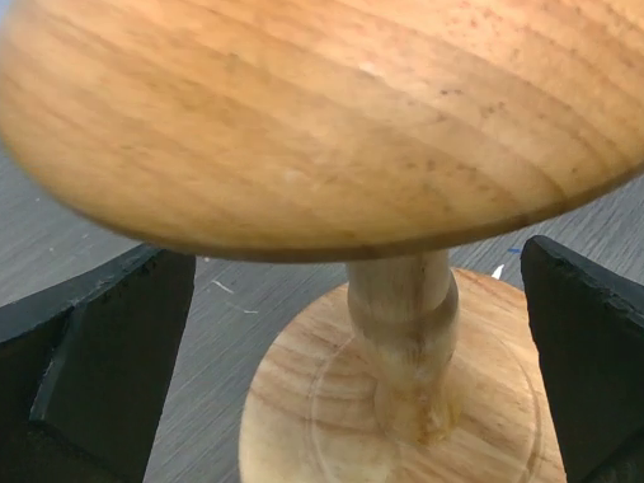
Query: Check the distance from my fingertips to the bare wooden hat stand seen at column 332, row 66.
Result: Around 3.4 inches to the bare wooden hat stand seen at column 332, row 66.
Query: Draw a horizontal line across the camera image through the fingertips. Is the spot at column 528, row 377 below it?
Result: Yes.
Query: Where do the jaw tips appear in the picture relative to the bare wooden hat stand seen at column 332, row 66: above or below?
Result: The jaw tips appear below the bare wooden hat stand seen at column 332, row 66 in the picture.
